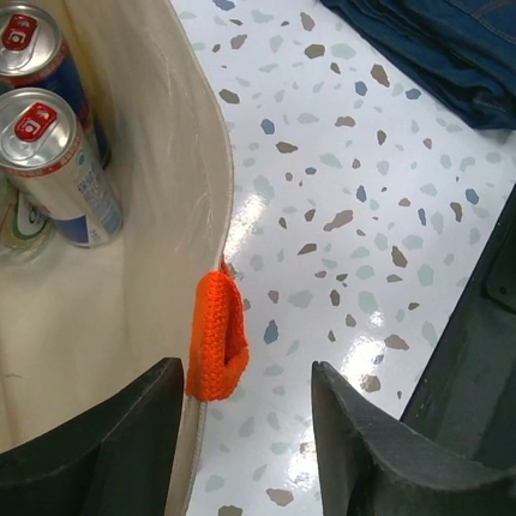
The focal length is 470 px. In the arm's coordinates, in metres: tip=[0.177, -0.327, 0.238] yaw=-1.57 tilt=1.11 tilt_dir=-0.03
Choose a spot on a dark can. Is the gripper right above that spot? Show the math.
Dark can: at (19, 47)
Going straight down, the gripper lands at: (245, 369)
Error right in the picture: about -0.132 m
Error up in the picture: about 0.191 m
Picture right, in the arm's axes = (cos(yaw), sin(yaw)) = (cos(-1.57), sin(-1.57)) = (0.001, -1.000)
Picture up, in the arm's axes = (-sin(yaw), cos(yaw)) = (1.000, 0.001)
Move = error right * picture right + error up * picture up = -0.132 * (0.001, -1.000) + 0.191 * (1.000, 0.001) = (0.191, 0.132) m
Target = tip + move = (0.177, -0.327) + (0.191, 0.132) = (0.368, -0.195) m
Distance to move = sqrt(0.191^2 + 0.132^2) = 0.232 m
Lined up (within 0.02 m)? 0.232 >= 0.02, so no
